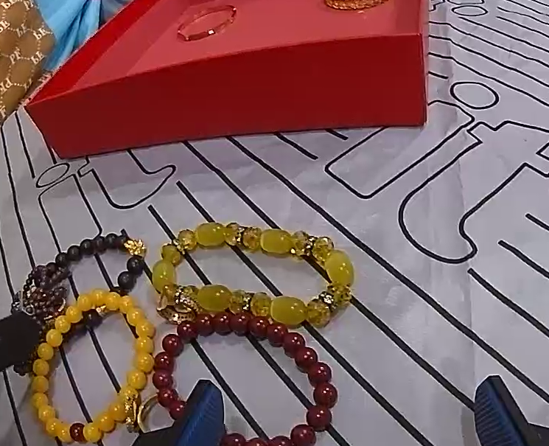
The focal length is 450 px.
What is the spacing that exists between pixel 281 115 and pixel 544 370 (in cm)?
16.5

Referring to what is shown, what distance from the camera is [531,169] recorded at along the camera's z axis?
17.5 cm

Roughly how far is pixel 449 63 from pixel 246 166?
0.134 meters

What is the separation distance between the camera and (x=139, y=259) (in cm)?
20.1

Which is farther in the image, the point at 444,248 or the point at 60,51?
the point at 60,51

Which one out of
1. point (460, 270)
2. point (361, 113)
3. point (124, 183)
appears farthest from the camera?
point (124, 183)

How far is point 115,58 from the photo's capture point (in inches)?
13.30

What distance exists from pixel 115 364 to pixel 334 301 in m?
0.094

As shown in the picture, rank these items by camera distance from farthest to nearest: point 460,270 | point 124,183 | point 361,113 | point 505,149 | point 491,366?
point 124,183, point 361,113, point 505,149, point 460,270, point 491,366

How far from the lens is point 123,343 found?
0.588 ft

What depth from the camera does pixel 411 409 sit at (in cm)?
12.9

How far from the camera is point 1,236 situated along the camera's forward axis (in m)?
0.260

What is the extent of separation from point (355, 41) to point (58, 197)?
194 mm

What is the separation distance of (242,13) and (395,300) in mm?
312

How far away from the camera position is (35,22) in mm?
432

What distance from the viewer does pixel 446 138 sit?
7.90 inches

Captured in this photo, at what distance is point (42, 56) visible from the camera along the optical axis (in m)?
0.442

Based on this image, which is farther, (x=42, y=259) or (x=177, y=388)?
(x=42, y=259)

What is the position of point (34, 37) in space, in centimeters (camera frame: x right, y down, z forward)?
(-27.5, -21.1, 43.2)

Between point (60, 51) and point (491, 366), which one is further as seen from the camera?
point (60, 51)

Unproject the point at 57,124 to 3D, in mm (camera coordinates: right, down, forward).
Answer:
(-138, -64, 262)

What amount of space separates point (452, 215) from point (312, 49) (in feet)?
0.305

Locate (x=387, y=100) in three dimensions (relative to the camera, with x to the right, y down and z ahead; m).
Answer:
(0.051, -0.057, 0.201)
